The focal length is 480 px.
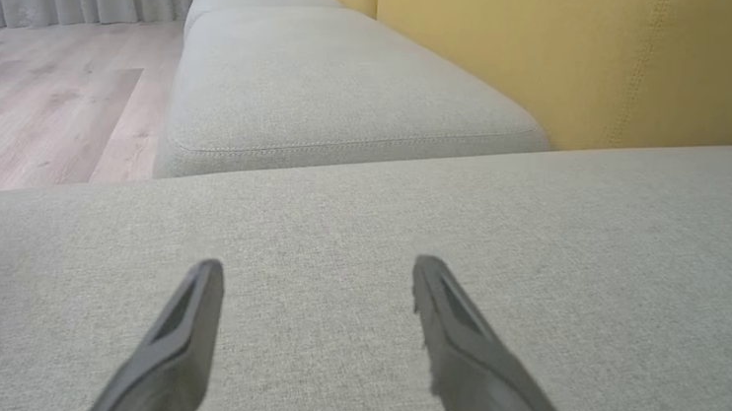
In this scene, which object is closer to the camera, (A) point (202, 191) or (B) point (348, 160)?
(A) point (202, 191)

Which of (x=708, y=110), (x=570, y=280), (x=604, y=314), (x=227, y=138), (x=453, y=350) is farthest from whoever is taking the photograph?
(x=708, y=110)

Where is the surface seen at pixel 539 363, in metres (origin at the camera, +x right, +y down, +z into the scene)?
(0.087, 0.080, 0.249)

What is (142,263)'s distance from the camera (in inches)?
11.92

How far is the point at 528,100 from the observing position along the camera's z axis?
84.2 centimetres

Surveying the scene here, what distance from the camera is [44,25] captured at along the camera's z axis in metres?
3.171

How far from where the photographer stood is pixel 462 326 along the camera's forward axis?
0.084m

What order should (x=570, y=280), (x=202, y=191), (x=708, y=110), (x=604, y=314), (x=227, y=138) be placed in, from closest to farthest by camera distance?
(x=604, y=314)
(x=570, y=280)
(x=202, y=191)
(x=227, y=138)
(x=708, y=110)

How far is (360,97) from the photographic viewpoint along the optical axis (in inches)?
27.76

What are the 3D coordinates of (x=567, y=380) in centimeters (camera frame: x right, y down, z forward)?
(9.8, 8.6, 24.1)

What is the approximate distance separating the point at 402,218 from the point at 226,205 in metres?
0.141

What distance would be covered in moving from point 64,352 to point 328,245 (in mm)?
170

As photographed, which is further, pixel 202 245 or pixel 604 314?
pixel 202 245

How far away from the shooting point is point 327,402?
8.66 inches

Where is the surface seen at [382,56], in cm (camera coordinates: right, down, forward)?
(2.8, -27.2, 90.4)

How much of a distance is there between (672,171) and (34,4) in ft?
12.798

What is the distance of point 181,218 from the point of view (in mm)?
360

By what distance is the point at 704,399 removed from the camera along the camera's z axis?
0.239 metres

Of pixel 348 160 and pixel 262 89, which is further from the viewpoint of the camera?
pixel 262 89

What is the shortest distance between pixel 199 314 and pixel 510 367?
0.178 feet

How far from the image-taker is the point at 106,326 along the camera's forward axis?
250 millimetres

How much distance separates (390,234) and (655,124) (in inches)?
20.51

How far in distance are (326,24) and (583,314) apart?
3.497 ft
